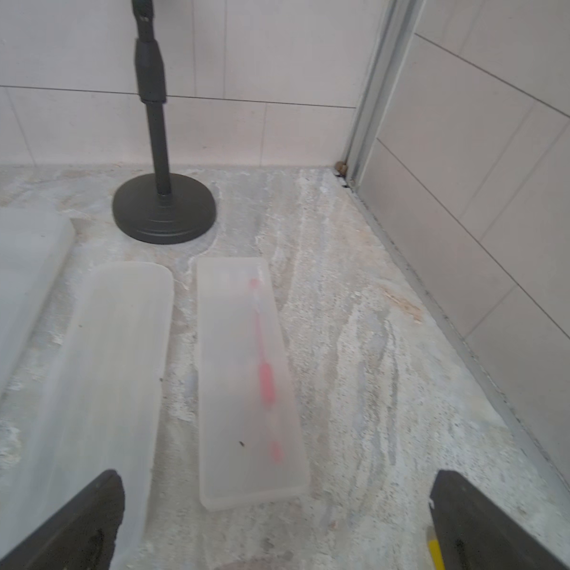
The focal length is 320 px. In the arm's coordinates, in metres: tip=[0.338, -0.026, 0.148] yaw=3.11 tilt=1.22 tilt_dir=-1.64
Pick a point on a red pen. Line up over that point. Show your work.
Red pen: at (267, 384)
Going straight down, the gripper lands at: (254, 549)
Error right in the image ≈ 0.004 m
Error up in the image ≈ 0.099 m
Image right, in the arm's axes = (cos(yaw), sin(yaw)) = (cos(3.11), sin(3.11)) = (-1.000, 0.032)
Image up, in the arm's axes = (-sin(yaw), cos(yaw)) = (-0.032, -1.000)
Move = error right * image right + error up * image up = 0.004 * (-1.000, 0.032) + 0.099 * (-0.032, -1.000) = (-0.007, -0.099) m
New position = tip + move = (0.338, -0.026) + (-0.007, -0.099) = (0.331, -0.125) m
Length of the move = sqrt((-0.007)^2 + (-0.099)^2) = 0.099 m
Lined up before moving (within 0.02 m)? 0.099 >= 0.02, so no
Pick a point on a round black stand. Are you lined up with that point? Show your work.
Round black stand: at (165, 207)
Going straight down, the gripper lands at: (254, 549)
Error right in the image ≈ -0.120 m
Error up in the image ≈ 0.287 m
Image right, in the arm's axes = (cos(yaw), sin(yaw)) = (cos(3.11), sin(3.11)) = (-1.000, 0.032)
Image up, in the arm's axes = (-sin(yaw), cos(yaw)) = (-0.032, -1.000)
Move = error right * image right + error up * image up = -0.120 * (-1.000, 0.032) + 0.287 * (-0.032, -1.000) = (0.111, -0.291) m
New position = tip + move = (0.338, -0.026) + (0.111, -0.291) = (0.449, -0.317) m
Length of the move = sqrt(0.111^2 + (-0.291)^2) = 0.311 m
Lined up (within 0.02 m)? 0.311 >= 0.02, so no
